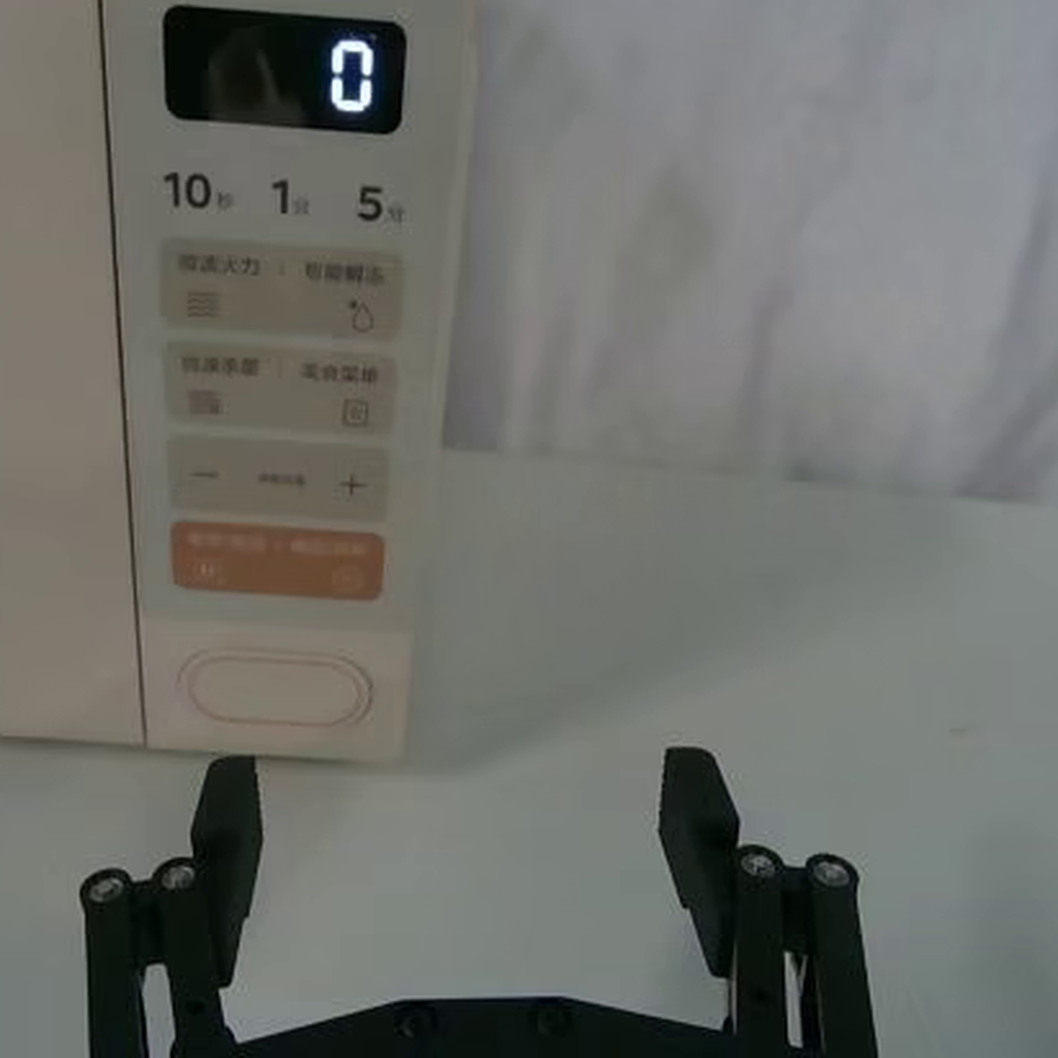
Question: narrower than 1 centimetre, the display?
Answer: No

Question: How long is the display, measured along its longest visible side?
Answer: I'd put the display at 5.7 centimetres.

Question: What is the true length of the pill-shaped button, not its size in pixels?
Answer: I'd guess 6.4 centimetres.

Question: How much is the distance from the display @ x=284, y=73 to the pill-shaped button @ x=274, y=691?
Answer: Close to 19.9 centimetres.

